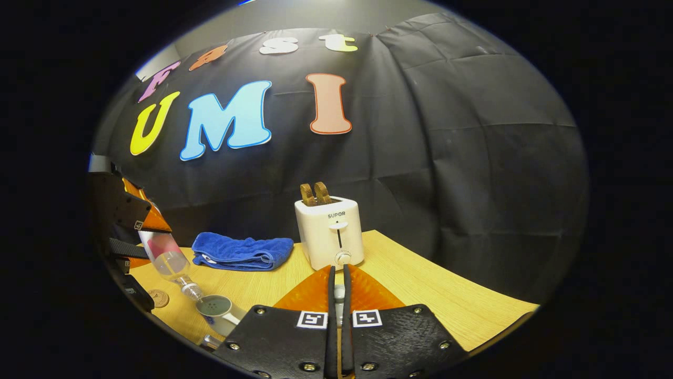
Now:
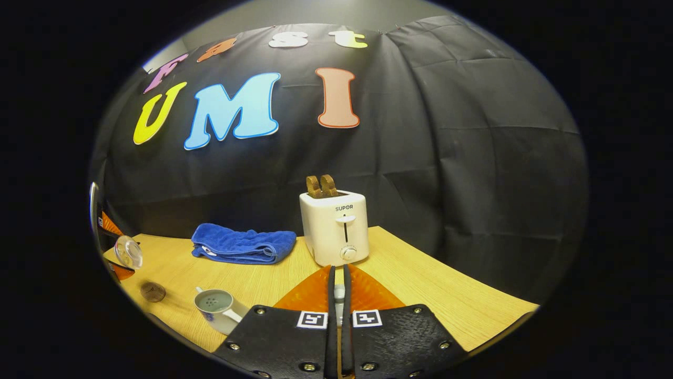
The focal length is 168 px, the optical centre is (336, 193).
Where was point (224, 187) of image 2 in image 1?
[221, 196]
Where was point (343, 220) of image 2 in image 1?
[336, 227]
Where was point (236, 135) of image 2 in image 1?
[231, 145]
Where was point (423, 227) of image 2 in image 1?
[420, 229]
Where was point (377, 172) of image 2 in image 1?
[371, 176]
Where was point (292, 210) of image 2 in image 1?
[288, 216]
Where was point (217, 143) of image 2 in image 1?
[213, 154]
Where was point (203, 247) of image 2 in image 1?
[203, 255]
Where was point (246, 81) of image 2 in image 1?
[238, 90]
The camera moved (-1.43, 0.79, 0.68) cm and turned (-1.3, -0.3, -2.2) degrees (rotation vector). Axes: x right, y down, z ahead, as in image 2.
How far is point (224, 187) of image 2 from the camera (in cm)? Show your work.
Same point in image 1: (221, 196)
Lens distortion: too large to triangulate
Estimated depth ≈ 44.9 cm
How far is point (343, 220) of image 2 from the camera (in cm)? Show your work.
Same point in image 1: (336, 227)
Lens distortion: small
With the camera's turn undone = (336, 227) rotated by (1.3, 0.3, 2.2) degrees = (336, 223)
Parallax in x = 336 - 343 = -7 px, too small to triangulate
Estimated depth ≈ 31.3 cm
